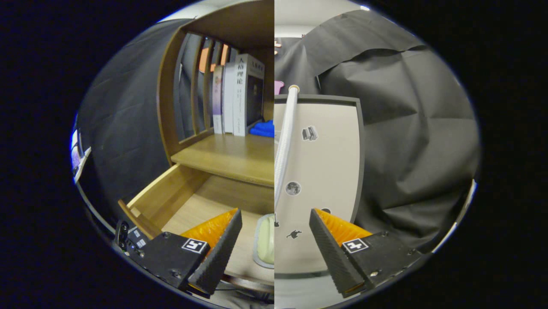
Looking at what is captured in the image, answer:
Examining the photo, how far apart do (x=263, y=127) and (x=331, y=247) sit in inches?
14.01

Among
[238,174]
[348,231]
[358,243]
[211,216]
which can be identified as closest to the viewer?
[358,243]

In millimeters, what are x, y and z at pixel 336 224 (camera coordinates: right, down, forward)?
(50, 66, 96)

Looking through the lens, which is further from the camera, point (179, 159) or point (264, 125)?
point (264, 125)

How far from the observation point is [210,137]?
0.351m

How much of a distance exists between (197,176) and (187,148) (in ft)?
0.283

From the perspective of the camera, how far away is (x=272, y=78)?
0.420 metres

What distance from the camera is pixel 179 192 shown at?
24.3cm

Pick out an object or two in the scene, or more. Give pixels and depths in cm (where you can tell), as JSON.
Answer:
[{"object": "white ribbed hose", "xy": [284, 141]}, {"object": "wooden drawer", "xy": [171, 201], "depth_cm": 21.6}, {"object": "clear tray", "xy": [266, 240]}, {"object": "blue cloth", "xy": [263, 128], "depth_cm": 37.1}]

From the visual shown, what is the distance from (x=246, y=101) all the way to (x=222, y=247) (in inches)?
14.19

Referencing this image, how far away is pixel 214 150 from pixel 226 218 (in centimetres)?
20.2

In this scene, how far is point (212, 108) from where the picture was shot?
1.124 ft

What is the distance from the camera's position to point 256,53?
37.1 centimetres

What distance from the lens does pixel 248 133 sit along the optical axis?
0.378m

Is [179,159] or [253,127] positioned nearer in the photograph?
[179,159]

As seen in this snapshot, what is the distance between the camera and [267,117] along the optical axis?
49.1 cm

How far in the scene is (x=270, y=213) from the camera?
27.1 cm

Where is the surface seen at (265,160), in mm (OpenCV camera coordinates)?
(-22, 9, 241)
